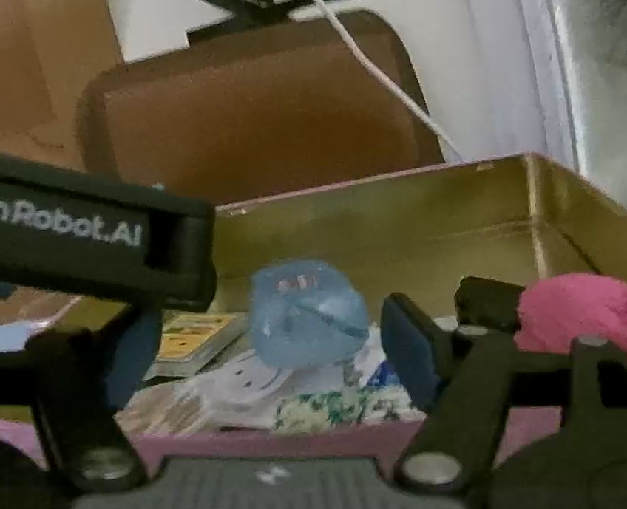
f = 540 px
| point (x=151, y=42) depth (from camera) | 20.7 inches |
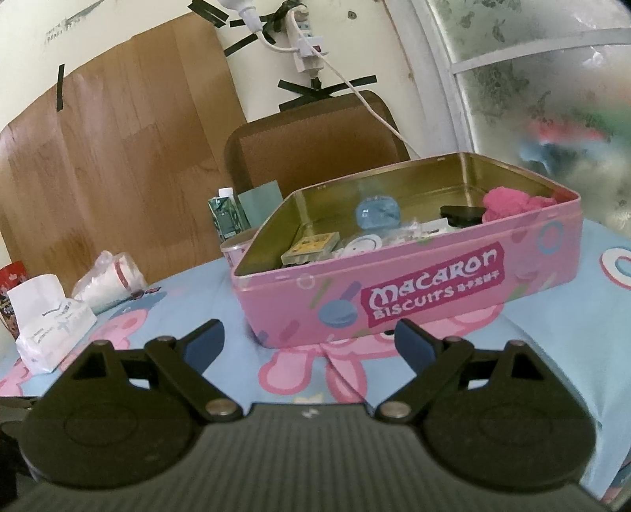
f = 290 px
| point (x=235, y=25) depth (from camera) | 18.6 inches |
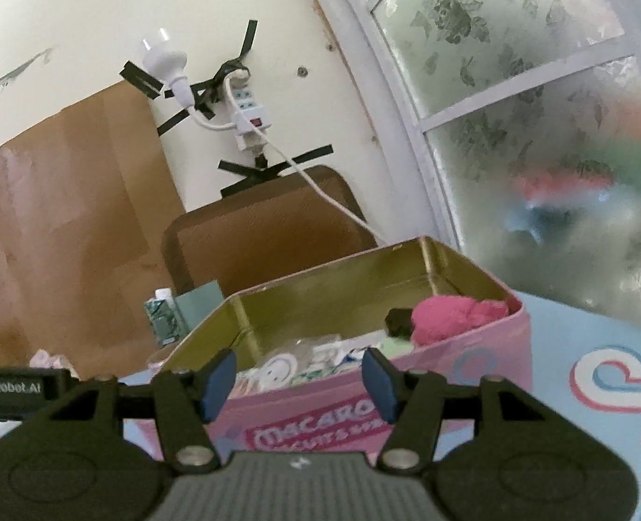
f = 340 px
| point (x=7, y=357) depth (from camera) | 19.7 inches |
